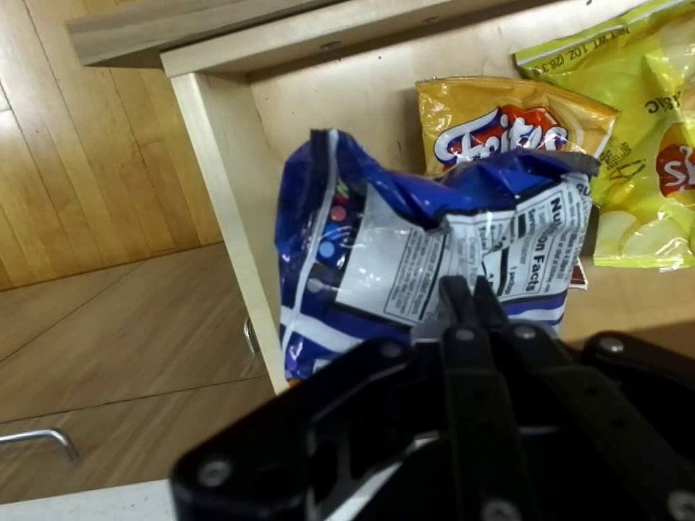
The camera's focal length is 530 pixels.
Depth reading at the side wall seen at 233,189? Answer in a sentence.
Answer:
Relative to the camera, the side wall seen at 233,189 sits at a depth of 289 mm.
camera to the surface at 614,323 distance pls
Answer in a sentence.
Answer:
The surface at 614,323 has a depth from the camera of 371 mm.
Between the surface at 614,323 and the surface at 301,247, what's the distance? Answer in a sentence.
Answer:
Taking depth into account, the surface at 614,323 and the surface at 301,247 are 293 mm apart.
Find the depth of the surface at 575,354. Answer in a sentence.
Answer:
Relative to the camera, the surface at 575,354 sits at a depth of 125 mm.
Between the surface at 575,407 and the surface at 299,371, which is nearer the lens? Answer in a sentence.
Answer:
Between the surface at 299,371 and the surface at 575,407, the one more in the foreground is the surface at 575,407.
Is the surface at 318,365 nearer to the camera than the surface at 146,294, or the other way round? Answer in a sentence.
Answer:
For the surface at 146,294 versus the surface at 318,365, closer to the camera is the surface at 318,365.
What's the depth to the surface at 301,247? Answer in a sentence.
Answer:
The camera sees the surface at 301,247 at a depth of 166 mm.
